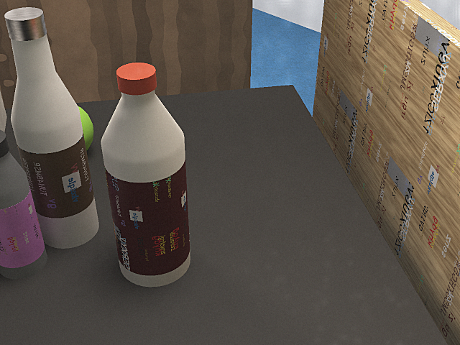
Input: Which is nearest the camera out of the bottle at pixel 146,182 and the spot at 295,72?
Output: The bottle at pixel 146,182.
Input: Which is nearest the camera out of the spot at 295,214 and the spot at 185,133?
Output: The spot at 295,214.
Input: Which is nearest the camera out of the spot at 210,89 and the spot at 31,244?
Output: The spot at 31,244.
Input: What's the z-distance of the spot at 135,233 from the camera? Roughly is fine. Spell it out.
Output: Four hundred ninety-two millimetres.
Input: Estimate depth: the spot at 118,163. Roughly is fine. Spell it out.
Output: Four hundred fifty-two millimetres.
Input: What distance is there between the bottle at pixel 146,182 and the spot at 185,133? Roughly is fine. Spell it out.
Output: Two hundred ninety-six millimetres.
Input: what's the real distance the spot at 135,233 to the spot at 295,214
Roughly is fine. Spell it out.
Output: One hundred ninety-six millimetres.
